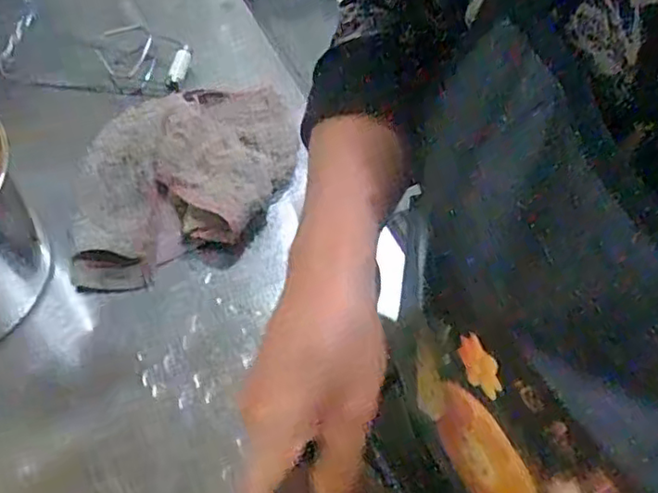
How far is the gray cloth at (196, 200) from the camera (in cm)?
58.9
